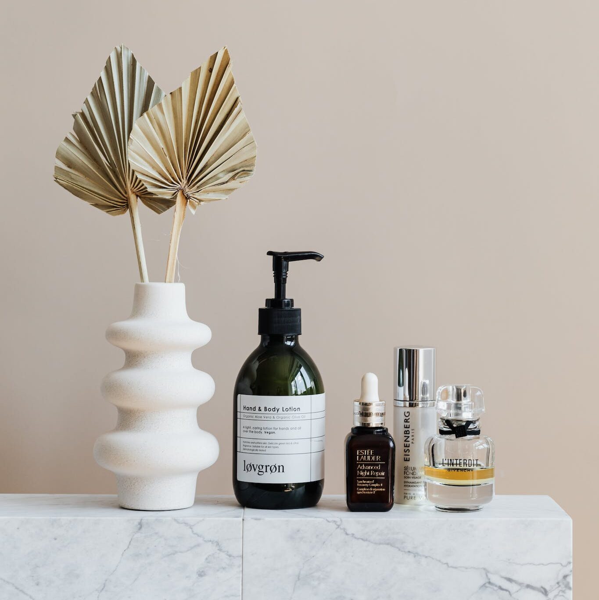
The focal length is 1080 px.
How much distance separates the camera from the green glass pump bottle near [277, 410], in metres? 0.796 metres.
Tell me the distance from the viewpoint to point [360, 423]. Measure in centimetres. 80.0 centimetres.
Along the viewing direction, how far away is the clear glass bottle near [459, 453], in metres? 0.789 metres.
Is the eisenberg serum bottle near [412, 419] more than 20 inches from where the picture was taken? Yep.
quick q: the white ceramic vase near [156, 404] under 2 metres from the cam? Yep.
